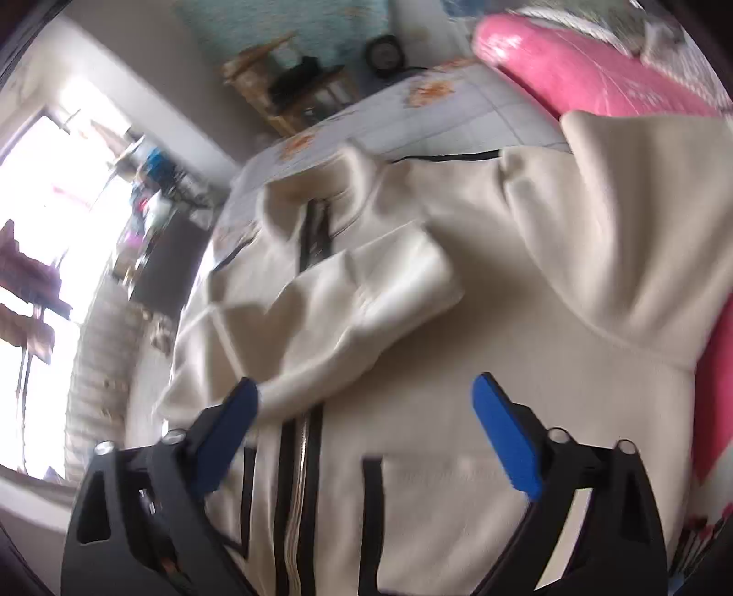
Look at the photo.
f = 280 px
Which has more distance from the camera: the point at (539, 389) or the point at (297, 492)?
=> As for the point at (297, 492) and the point at (539, 389), the farther away is the point at (297, 492).
How far from the camera would you say the point at (230, 166) is?
=> The image puts the point at (230, 166) at a depth of 1453 mm.
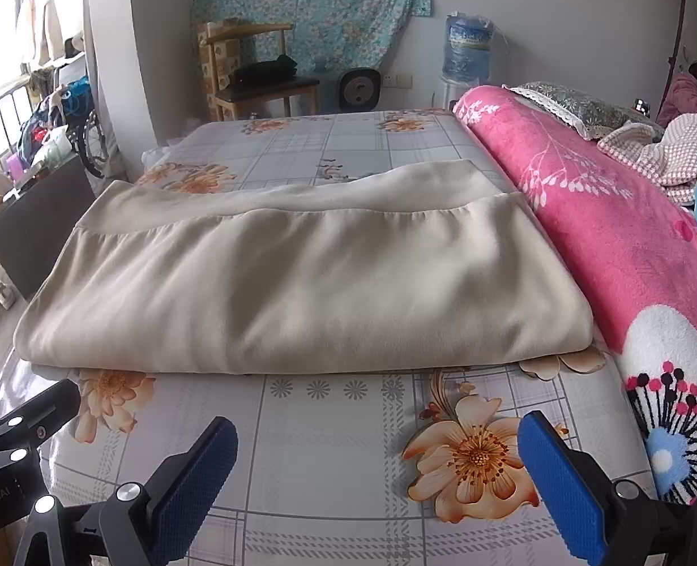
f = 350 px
Which has more distance from the camera: the point at (316, 418) or the point at (303, 71)?
=> As for the point at (303, 71) and the point at (316, 418), the farther away is the point at (303, 71).
How far from the camera would you say the point at (457, 127) is?
=> The image puts the point at (457, 127) at a depth of 578 mm.
